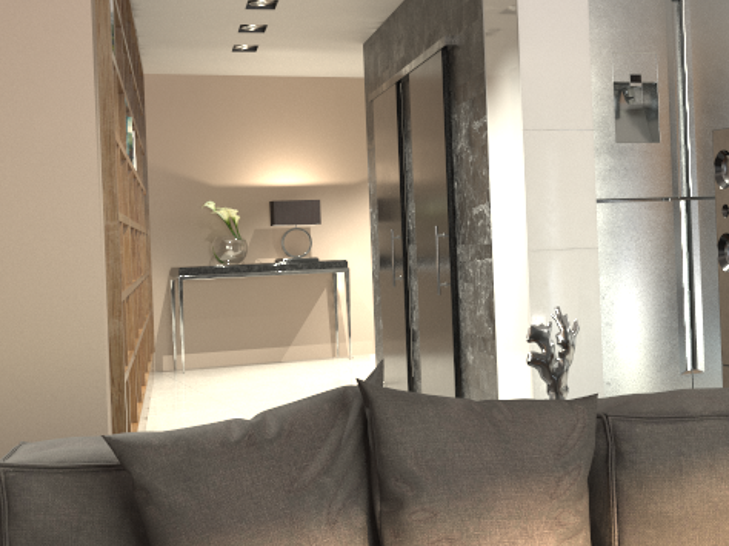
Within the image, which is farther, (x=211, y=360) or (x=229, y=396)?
(x=211, y=360)

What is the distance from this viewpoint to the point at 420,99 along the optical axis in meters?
7.73

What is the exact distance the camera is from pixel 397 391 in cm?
232

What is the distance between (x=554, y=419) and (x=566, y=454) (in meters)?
0.07

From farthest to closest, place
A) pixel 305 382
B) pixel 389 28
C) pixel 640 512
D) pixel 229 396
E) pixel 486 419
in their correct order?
pixel 305 382 → pixel 229 396 → pixel 389 28 → pixel 640 512 → pixel 486 419

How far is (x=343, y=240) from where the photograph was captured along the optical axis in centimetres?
1236

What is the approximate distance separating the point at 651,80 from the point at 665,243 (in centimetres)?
72

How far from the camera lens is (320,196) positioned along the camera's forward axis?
1230 centimetres

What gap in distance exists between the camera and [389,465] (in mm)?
2269

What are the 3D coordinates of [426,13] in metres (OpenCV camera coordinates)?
(0.35, -1.46, 7.65)

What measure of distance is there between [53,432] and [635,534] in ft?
8.74

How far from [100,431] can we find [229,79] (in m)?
7.64

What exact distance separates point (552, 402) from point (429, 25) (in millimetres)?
5366

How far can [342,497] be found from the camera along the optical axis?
7.56 feet

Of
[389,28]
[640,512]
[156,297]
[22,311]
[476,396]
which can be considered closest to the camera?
[640,512]

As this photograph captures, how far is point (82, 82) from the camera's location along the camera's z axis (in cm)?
473

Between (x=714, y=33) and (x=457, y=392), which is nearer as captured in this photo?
(x=714, y=33)

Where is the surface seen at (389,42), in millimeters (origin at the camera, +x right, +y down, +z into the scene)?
(168, -1522, 9012)

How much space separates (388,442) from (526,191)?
349cm

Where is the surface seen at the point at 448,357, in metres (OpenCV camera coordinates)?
(0.44, 0.45, 7.25)

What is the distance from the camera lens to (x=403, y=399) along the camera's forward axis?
2.31 metres

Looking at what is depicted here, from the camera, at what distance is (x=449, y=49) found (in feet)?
23.1

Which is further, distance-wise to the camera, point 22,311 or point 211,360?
point 211,360
